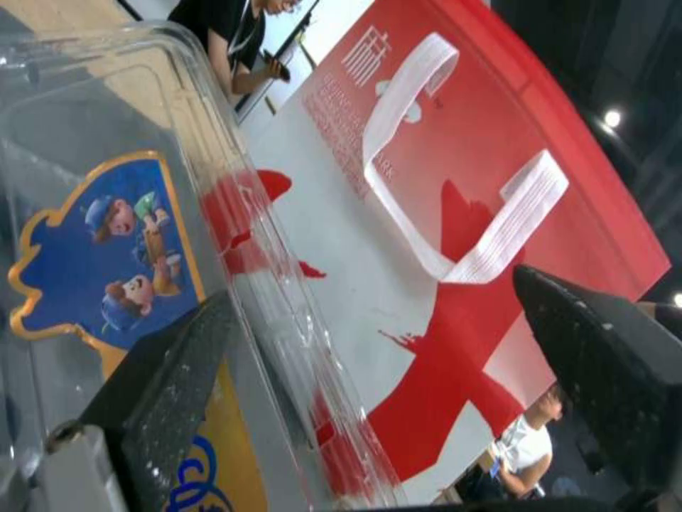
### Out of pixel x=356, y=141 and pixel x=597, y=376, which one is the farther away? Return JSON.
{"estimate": "pixel x=356, y=141"}

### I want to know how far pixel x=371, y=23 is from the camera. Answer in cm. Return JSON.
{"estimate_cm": 31.2}

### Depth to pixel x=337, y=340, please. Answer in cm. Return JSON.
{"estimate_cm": 29.4}

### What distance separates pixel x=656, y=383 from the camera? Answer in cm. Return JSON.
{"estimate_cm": 6.6}

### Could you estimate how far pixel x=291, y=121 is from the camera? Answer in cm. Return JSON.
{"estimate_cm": 32.7}

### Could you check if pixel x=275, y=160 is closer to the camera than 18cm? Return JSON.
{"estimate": false}

